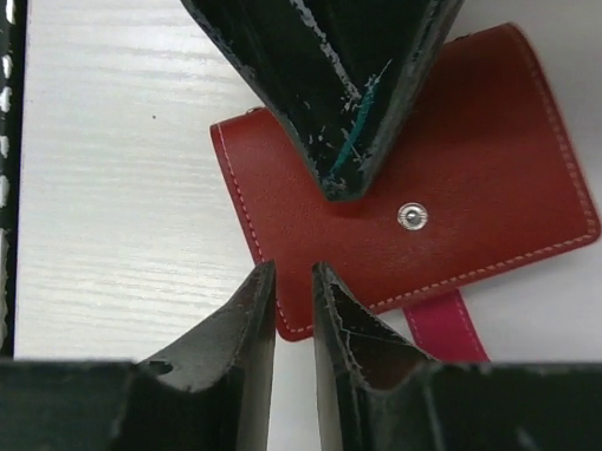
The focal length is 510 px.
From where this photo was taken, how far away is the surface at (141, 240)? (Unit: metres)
Estimated at 0.186 metres.
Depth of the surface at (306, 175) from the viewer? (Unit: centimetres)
Looks like 16.4 centimetres.
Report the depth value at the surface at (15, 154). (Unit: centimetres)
18.7 centimetres from the camera.
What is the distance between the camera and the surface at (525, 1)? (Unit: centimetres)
That's 17.7 centimetres.
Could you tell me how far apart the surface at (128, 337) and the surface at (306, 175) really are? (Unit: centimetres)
Straight line: 9.0 centimetres.
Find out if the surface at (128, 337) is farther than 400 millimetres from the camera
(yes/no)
no
